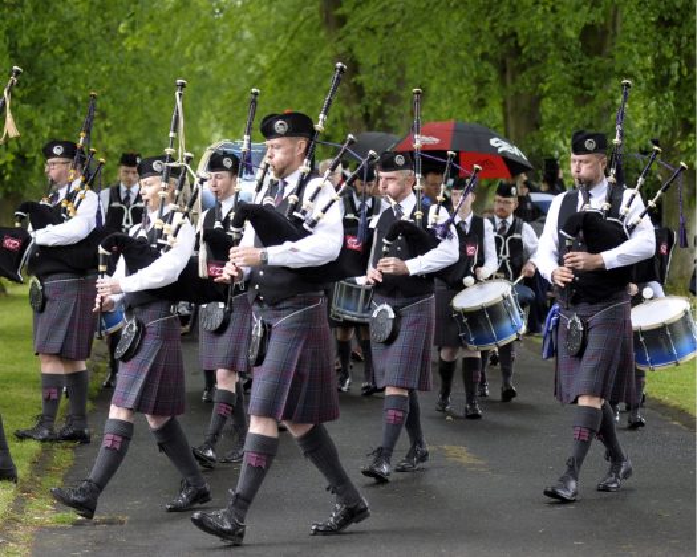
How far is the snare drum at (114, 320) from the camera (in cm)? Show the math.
Edge pixels: (112, 309), (112, 333)
Real size ≈ 18.1 cm
Apparent size = 333 - 309 = 24 px
Focal length ≈ 1720 px
Distance = focal length × real size / apparent size = 1720 × 18.1 / 24 = 1297.2 cm
